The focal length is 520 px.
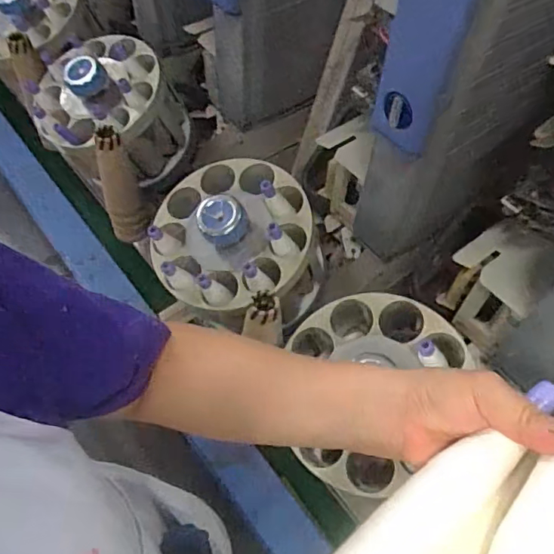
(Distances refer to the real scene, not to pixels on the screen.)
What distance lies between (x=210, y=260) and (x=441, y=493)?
0.55m

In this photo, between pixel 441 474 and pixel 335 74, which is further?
pixel 335 74

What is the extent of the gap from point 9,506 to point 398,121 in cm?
61.5

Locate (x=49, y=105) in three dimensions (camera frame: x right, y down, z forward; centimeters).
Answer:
(-43.7, -33.0, 100.8)

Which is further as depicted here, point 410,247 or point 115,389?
point 410,247

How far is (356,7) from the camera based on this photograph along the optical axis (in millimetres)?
964

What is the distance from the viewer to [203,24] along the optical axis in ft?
3.72

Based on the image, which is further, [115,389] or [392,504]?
[115,389]

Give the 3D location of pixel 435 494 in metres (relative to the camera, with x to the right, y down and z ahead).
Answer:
(0.091, 0.125, 0.302)

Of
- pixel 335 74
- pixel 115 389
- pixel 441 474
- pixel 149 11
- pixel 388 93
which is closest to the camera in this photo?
pixel 441 474

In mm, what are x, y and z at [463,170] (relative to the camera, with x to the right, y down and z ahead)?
(293, -167, 822)

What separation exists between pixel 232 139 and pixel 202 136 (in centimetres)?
9.8

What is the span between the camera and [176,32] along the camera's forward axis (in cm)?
120.7

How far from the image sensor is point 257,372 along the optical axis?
37.6cm

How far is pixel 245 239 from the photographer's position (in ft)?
2.62

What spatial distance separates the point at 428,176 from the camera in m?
0.83

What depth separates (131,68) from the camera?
3.341ft

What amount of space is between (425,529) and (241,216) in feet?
1.80

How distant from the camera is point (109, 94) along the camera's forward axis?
0.97 meters

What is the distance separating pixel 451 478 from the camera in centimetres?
30.2

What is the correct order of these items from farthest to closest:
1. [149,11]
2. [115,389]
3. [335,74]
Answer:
[149,11] > [335,74] > [115,389]

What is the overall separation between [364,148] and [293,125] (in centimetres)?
30.5

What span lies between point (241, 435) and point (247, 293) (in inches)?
15.24
